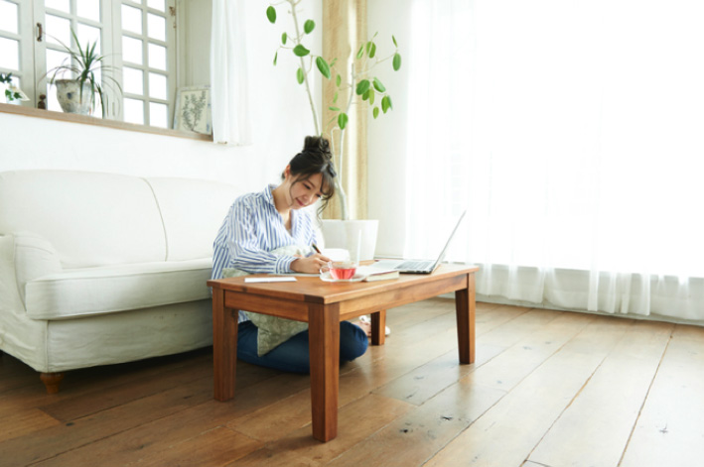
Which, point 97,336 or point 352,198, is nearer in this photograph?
point 97,336

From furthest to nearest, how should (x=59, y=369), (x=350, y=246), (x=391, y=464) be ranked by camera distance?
1. (x=350, y=246)
2. (x=59, y=369)
3. (x=391, y=464)

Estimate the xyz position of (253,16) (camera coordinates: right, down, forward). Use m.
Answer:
(-0.68, -1.51, 3.35)

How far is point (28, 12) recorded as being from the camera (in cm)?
274

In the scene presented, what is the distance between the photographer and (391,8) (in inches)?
145

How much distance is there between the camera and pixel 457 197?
3.36 meters

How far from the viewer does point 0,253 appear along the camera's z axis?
1.73 meters

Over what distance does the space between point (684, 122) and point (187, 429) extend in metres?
2.79

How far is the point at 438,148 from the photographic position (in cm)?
343

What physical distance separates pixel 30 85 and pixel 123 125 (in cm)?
67

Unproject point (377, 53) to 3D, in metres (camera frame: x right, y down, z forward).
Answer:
(0.20, -1.41, 3.78)

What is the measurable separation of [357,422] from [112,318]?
0.98 metres

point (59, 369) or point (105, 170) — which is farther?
point (105, 170)

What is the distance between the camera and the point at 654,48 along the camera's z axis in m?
2.64

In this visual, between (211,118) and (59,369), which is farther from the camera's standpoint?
(211,118)

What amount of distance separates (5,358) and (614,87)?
131 inches

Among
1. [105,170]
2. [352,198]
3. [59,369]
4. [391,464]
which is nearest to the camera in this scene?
[391,464]

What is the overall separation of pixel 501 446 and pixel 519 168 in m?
2.18

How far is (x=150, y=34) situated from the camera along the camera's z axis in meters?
3.28

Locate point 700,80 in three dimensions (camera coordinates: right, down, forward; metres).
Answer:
(1.82, -0.80, 2.53)

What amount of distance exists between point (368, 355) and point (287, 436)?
2.63 ft

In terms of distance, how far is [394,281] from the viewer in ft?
5.01

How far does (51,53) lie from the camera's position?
2867 mm
